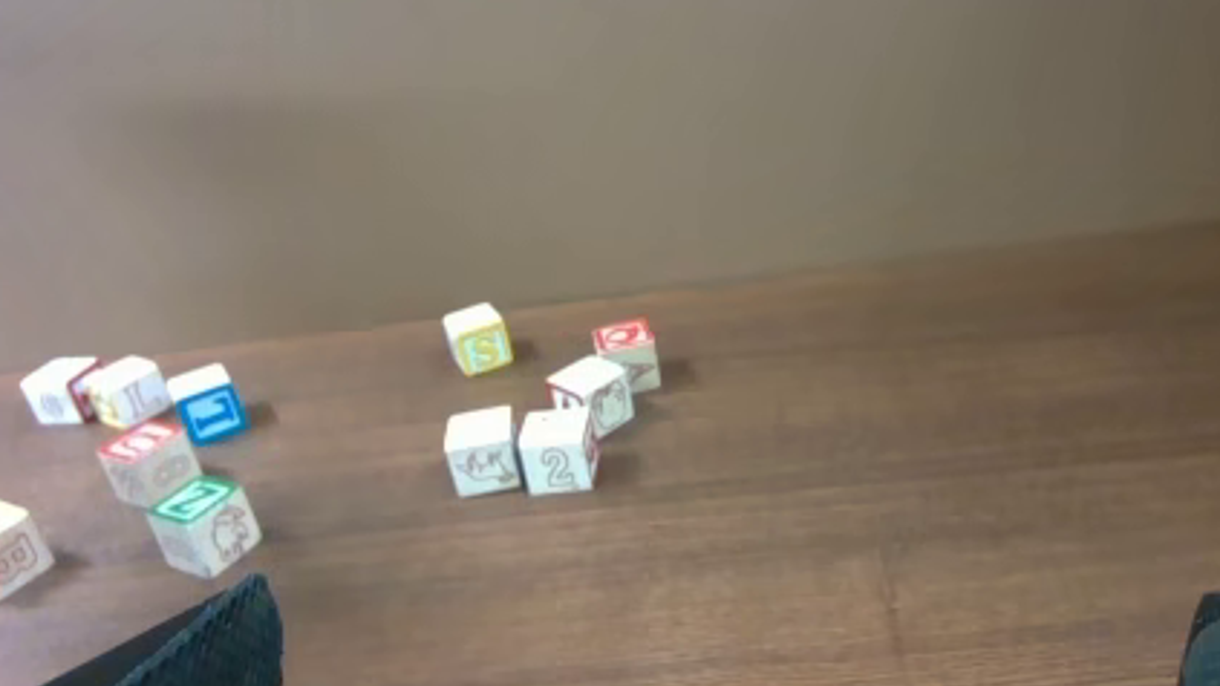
A grasp on the pale cube at x=558, y=445 requires a jaw opening of about 3.5 cm.
By my estimate, the pale cube at x=558, y=445 is 43.2 cm from the camera.
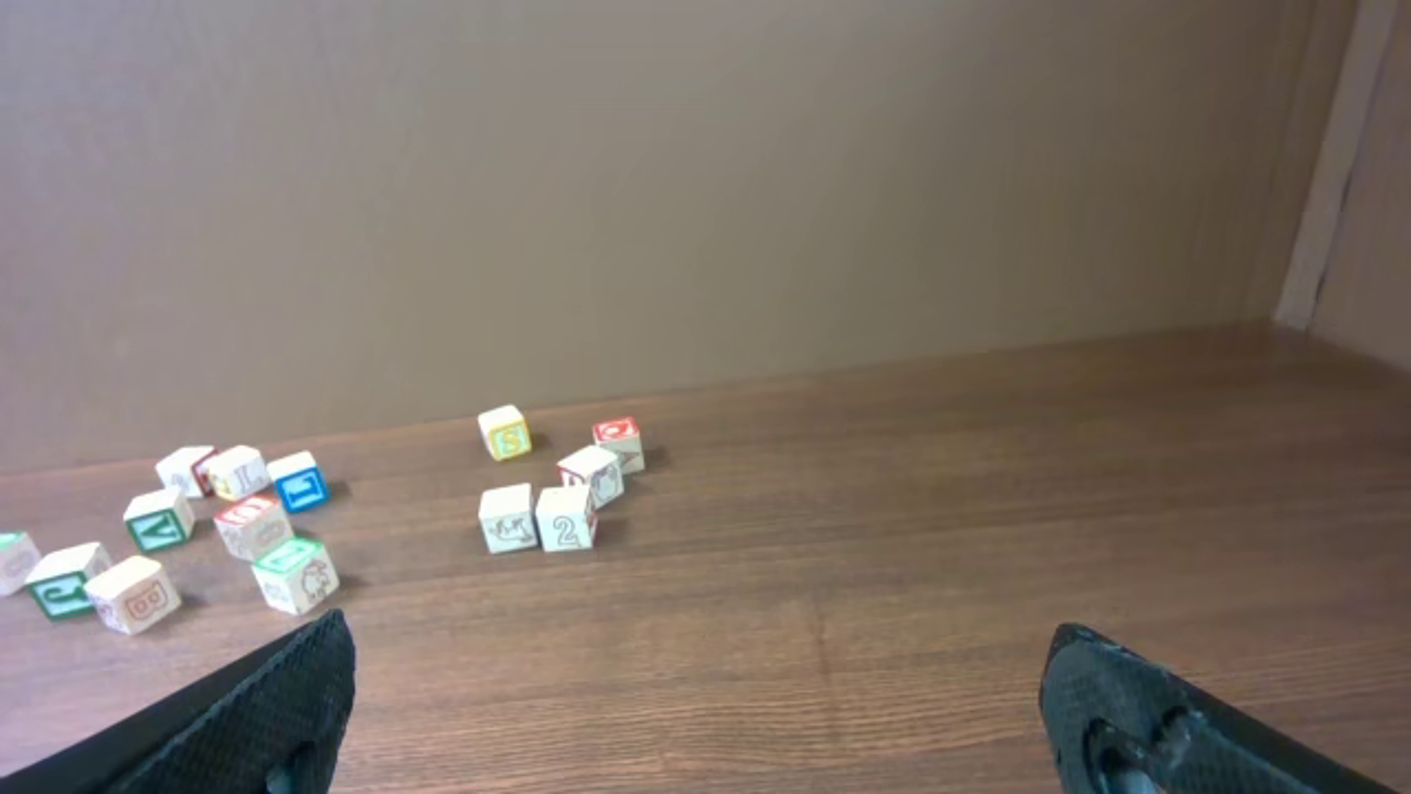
By my estimate, the pale cube at x=565, y=514 is 43.3 cm from the camera.
